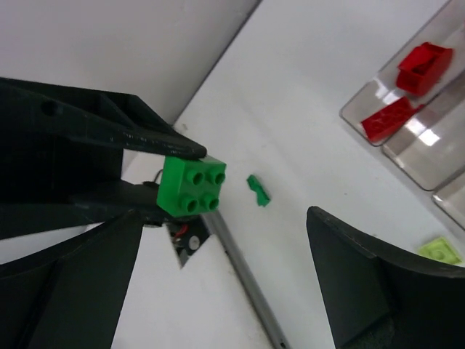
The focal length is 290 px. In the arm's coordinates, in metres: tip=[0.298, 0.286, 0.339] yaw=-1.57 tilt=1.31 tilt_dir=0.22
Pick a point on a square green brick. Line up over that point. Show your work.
Square green brick: at (439, 250)
Spot straight below the gripper: (385, 252)
Offset right in the image ≈ 0.062 m
Offset up in the image ≈ -0.004 m
Image right, in the arm's axes = (cos(yaw), sin(yaw)) = (cos(-1.57), sin(-1.57)) = (0.001, -1.000)
Image up, in the arm's axes = (-sin(yaw), cos(yaw)) = (1.000, 0.001)
Move = offset right * image right + offset up * image up = 0.062 * (0.001, -1.000) + (-0.004) * (1.000, 0.001) = (-0.004, -0.062) m
Goal = tip + move = (0.298, 0.286) + (-0.004, -0.062) = (0.294, 0.224) m
Distance to move = sqrt((-0.004)^2 + (-0.062)^2) = 0.062 m
Lined up before moving (within 0.02 m)? 0.062 >= 0.02, so no
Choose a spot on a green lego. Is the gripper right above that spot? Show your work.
Green lego: at (191, 183)
Spot straight below the gripper: (385, 252)
Offset right in the image ≈ -0.014 m
Offset up in the image ≈ 0.017 m
Image right, in the arm's axes = (cos(yaw), sin(yaw)) = (cos(-1.57), sin(-1.57)) = (0.001, -1.000)
Image up, in the arm's axes = (-sin(yaw), cos(yaw)) = (1.000, 0.001)
Move = offset right * image right + offset up * image up = -0.014 * (0.001, -1.000) + 0.017 * (1.000, 0.001) = (0.017, 0.014) m
Goal = tip + move = (0.298, 0.286) + (0.017, 0.014) = (0.315, 0.300) m
Distance to move = sqrt(0.017^2 + 0.014^2) = 0.022 m
Lined up (within 0.02 m)? 0.022 >= 0.02, so no
